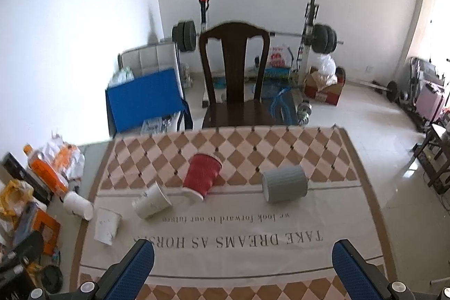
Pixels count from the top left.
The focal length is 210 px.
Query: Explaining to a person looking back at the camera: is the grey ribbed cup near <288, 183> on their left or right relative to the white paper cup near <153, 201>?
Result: Left.
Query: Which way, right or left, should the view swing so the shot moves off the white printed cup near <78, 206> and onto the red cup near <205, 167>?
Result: Right.
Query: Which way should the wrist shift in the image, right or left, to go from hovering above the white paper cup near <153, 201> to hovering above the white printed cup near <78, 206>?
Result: Left.
